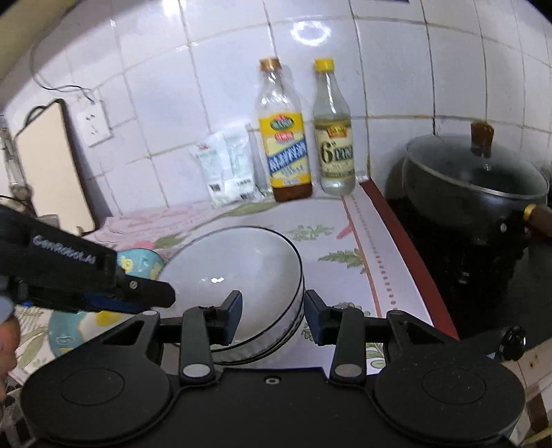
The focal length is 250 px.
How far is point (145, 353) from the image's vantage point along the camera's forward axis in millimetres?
61

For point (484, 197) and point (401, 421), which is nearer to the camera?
point (401, 421)

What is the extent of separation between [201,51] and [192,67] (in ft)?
0.118

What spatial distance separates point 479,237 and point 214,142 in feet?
1.510

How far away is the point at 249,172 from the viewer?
1.556ft

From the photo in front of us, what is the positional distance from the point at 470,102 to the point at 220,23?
1.738ft

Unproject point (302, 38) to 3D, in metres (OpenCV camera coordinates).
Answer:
(0.054, -0.356, 0.350)

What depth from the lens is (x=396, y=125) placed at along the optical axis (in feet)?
1.409

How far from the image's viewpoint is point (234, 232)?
0.745 ft

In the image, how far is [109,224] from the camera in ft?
1.838

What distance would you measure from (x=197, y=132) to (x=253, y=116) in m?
0.119

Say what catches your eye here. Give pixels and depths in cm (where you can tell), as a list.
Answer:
- cutting board (52, 165)
- blue plate (137, 265): 33.7 cm

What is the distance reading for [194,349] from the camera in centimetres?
6.6

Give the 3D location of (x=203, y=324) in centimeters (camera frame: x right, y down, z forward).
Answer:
(-2.3, 2.9, 8.1)

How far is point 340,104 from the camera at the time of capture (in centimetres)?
37.8

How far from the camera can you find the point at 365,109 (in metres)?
0.420

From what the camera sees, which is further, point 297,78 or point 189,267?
point 297,78

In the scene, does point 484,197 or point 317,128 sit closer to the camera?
point 484,197
